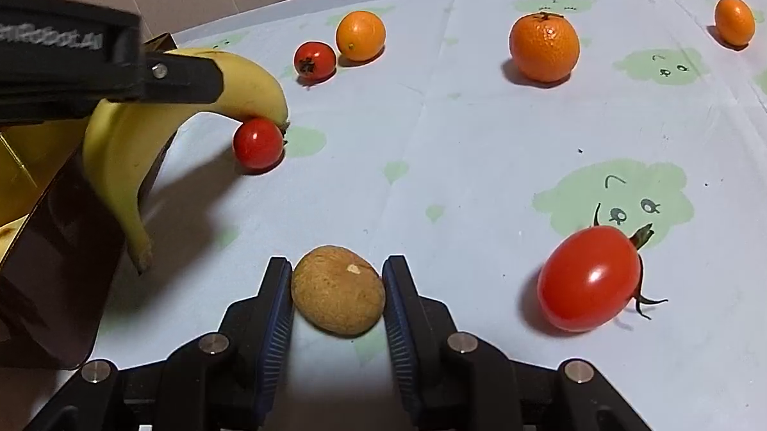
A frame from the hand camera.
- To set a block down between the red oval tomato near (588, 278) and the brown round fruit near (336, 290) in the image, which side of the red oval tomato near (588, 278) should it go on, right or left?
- left
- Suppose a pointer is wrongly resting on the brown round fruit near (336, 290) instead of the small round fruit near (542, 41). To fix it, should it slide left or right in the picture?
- right
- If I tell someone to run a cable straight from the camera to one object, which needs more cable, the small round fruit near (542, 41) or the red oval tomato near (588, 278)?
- the small round fruit
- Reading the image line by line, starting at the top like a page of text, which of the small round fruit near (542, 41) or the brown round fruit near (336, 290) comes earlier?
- the small round fruit
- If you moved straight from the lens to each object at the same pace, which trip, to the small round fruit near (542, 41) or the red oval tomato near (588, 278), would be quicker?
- the red oval tomato
